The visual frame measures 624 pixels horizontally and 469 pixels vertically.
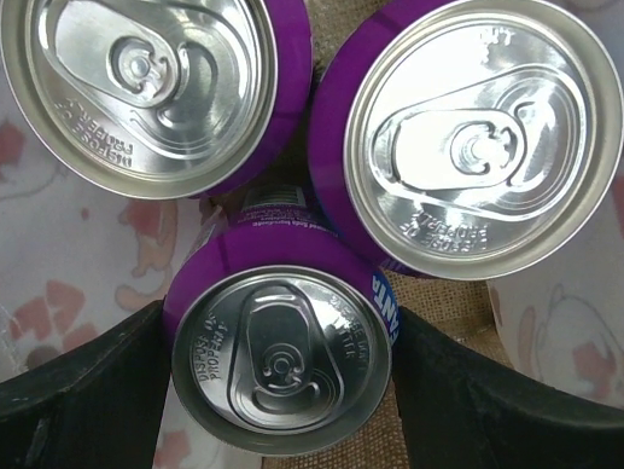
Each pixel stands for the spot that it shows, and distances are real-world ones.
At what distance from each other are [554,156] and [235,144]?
0.066 metres

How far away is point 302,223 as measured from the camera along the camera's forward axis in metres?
0.105

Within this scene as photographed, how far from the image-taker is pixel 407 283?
0.231 metres

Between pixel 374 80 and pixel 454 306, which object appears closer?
pixel 374 80

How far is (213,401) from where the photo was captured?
10.1 centimetres

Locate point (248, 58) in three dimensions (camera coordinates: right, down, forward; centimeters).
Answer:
(-1.2, -3.4, 9.2)

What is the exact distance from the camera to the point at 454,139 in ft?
0.313

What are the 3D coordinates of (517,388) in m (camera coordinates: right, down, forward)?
(0.034, 0.026, 0.079)

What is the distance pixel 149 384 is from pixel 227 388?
0.060ft

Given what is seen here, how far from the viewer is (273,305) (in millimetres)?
96

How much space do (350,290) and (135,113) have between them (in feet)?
0.185

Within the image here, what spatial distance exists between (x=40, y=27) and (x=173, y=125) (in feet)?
0.099

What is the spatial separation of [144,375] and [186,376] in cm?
1.5

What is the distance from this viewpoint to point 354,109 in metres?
0.092

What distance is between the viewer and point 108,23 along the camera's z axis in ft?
0.289

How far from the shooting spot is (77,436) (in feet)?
0.193

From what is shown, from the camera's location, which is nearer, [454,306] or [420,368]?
[420,368]

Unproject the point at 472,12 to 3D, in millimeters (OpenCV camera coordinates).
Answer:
(29, -40, 88)

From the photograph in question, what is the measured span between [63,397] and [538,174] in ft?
0.325

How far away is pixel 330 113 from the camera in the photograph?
96 mm

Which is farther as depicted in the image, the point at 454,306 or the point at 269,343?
the point at 454,306
